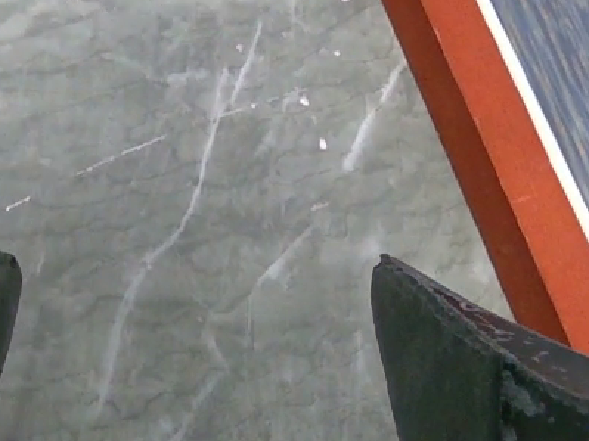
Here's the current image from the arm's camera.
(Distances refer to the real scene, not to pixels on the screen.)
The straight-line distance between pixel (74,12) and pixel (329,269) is 11.4 cm.
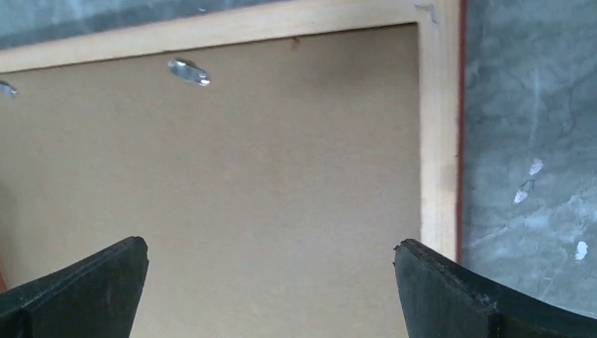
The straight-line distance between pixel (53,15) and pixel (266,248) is 20.3 cm.
